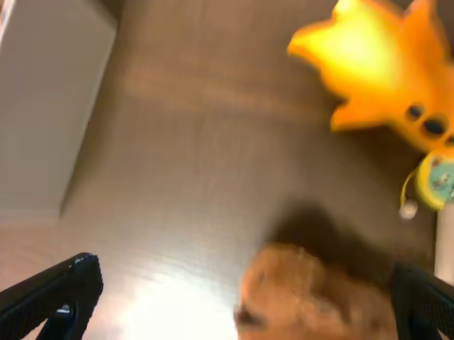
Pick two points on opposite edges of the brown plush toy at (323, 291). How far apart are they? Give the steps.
Real size ≈ 9.4 cm
Edge pixels: (240, 291), (380, 291)
Size in the image = 380 − 240 = 140 px
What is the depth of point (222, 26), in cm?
27.6
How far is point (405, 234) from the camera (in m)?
0.24
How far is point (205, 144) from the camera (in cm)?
26.6
